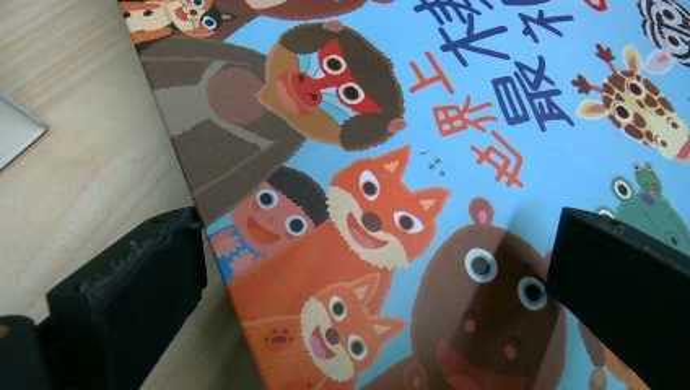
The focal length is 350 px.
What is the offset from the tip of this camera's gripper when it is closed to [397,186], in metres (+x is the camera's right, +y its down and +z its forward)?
(0.004, -0.010, -0.022)

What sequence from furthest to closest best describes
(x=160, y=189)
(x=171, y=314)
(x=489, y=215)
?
(x=160, y=189), (x=489, y=215), (x=171, y=314)

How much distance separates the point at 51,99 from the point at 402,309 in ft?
0.43

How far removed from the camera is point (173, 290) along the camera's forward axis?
0.07 m

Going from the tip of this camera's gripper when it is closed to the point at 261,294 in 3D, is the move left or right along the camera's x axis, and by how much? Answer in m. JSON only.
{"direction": "left", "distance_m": 0.028}

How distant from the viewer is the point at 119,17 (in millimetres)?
133

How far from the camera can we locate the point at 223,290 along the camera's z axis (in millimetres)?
111

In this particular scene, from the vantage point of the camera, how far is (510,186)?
9.8 centimetres

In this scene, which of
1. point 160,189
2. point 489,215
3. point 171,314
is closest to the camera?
point 171,314

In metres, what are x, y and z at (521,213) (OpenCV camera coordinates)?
(0.048, 0.005, 0.096)

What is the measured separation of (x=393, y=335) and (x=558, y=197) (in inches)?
2.46

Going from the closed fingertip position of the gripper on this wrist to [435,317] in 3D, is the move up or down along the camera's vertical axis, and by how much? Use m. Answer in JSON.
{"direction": "down", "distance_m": 0.022}

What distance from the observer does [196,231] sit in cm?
8.0

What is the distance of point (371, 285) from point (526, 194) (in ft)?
0.17

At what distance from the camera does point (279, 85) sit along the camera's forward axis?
0.09 m

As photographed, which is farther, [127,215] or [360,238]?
[127,215]

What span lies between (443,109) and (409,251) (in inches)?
1.69

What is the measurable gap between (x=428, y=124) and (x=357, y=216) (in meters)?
0.04

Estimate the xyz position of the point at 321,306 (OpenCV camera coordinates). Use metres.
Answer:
(-0.005, 0.025, 0.079)

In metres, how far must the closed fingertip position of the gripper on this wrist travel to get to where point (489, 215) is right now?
0.04

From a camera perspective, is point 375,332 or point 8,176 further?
point 8,176

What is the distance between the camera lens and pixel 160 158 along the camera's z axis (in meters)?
0.12

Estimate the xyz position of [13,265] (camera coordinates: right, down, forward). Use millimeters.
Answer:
(-95, 20, 101)

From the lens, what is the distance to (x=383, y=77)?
101mm

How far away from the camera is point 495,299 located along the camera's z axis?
0.09 metres

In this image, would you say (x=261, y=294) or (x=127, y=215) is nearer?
(x=261, y=294)

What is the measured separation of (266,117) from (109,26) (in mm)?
90
